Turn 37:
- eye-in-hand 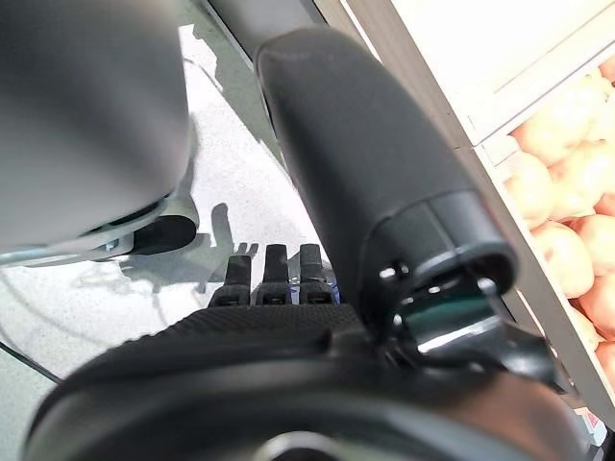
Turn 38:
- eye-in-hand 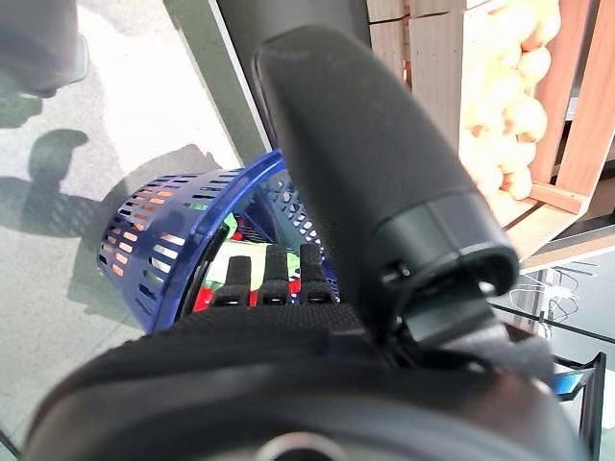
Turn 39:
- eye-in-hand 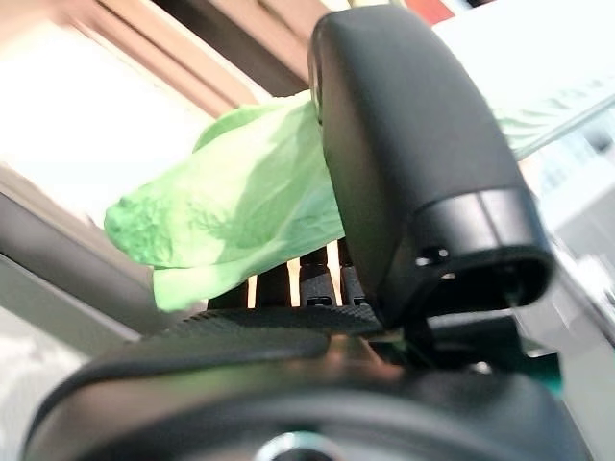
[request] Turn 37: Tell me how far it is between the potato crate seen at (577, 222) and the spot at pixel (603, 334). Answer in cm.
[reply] Just about 11.9 cm.
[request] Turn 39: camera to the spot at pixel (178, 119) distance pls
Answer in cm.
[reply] The spot at pixel (178, 119) sits about 51.0 cm away.
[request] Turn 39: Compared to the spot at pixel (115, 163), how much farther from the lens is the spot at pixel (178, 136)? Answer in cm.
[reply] Roughly 6.5 cm.
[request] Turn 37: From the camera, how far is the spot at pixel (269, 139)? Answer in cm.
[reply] Estimated at 51.9 cm.
